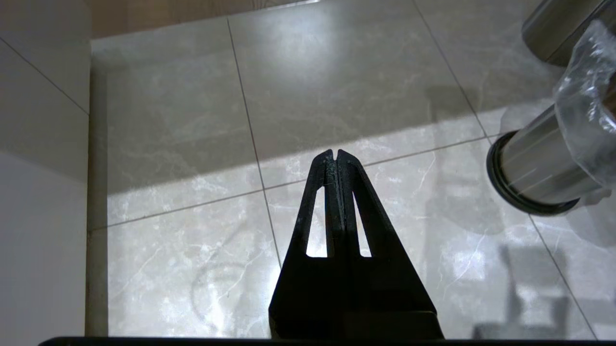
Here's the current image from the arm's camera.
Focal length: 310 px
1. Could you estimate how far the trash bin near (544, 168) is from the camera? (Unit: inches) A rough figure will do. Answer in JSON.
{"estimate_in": 26}
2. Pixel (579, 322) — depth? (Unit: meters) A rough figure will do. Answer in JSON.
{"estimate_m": 0.67}
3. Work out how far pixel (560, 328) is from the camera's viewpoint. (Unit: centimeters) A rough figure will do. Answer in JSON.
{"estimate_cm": 66}
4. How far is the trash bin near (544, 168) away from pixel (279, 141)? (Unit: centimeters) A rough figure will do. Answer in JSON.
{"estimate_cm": 61}
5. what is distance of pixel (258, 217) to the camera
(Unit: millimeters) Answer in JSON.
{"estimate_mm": 753}
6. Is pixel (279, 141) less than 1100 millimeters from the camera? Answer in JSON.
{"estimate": true}
